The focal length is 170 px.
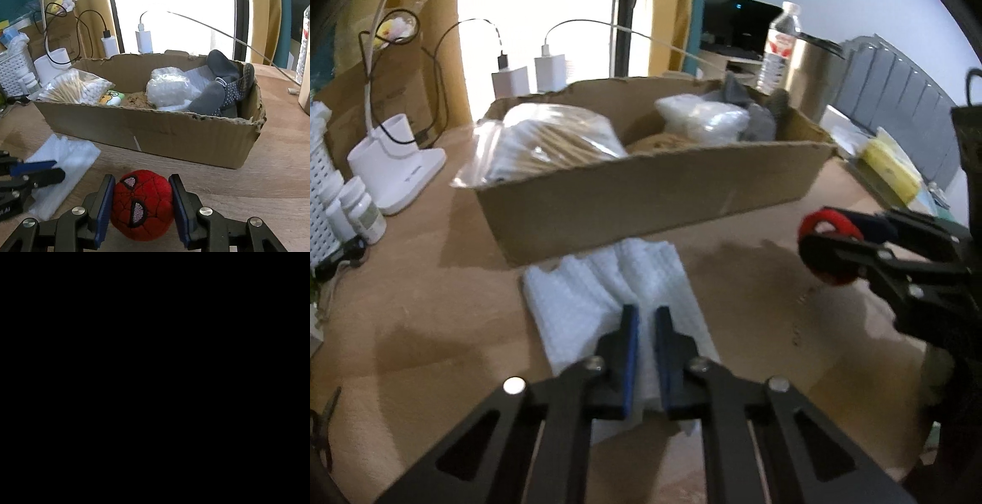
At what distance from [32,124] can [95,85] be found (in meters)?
0.163

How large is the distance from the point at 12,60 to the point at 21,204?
379mm

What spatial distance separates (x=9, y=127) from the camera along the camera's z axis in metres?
0.257

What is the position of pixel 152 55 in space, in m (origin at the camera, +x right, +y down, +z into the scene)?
(-0.002, -0.100, 0.230)

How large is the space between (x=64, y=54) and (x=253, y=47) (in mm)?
854

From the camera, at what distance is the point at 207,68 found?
21.3cm

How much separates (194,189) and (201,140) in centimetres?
4.8

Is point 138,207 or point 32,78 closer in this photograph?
point 138,207

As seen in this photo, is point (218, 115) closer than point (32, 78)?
Yes

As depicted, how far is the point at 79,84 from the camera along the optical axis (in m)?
0.197

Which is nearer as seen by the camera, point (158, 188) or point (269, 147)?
point (158, 188)

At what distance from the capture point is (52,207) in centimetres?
14.1

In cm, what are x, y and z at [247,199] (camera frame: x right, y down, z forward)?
(8.9, 6.7, 13.5)

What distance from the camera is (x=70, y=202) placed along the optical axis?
0.147 metres

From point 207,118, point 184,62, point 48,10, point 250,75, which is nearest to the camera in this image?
point 207,118

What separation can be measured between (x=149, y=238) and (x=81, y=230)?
0.149 ft

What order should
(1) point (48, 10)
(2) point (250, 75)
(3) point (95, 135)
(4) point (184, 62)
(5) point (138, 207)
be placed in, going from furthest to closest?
(1) point (48, 10)
(4) point (184, 62)
(3) point (95, 135)
(2) point (250, 75)
(5) point (138, 207)

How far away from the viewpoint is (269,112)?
0.221 m

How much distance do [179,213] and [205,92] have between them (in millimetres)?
129

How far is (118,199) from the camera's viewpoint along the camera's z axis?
0.325 ft

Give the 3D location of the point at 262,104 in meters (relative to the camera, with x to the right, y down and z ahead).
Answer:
(0.093, -0.019, 0.127)

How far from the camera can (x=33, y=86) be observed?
305mm

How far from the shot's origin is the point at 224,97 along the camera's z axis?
6.54 inches
